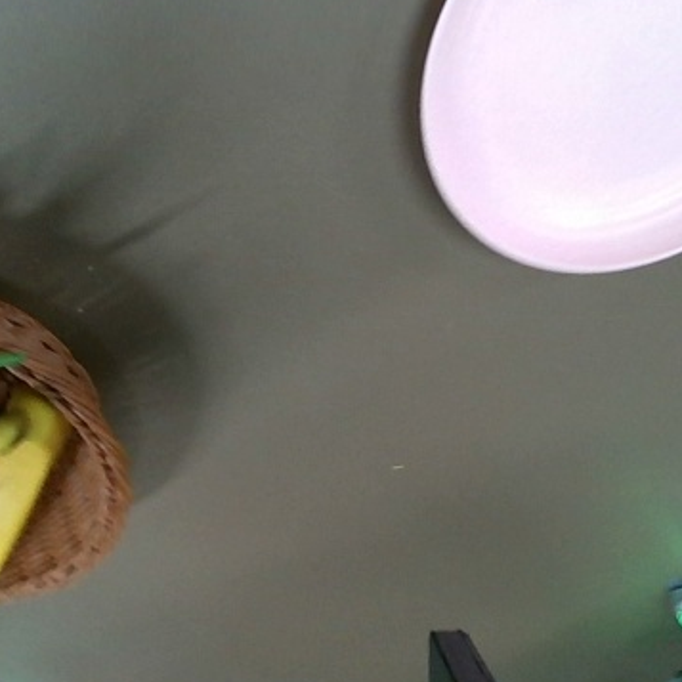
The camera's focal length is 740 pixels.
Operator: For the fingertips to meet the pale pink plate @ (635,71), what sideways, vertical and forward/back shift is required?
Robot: right: 7.3 inches, then up: 7.1 inches, then forward: 7.8 inches
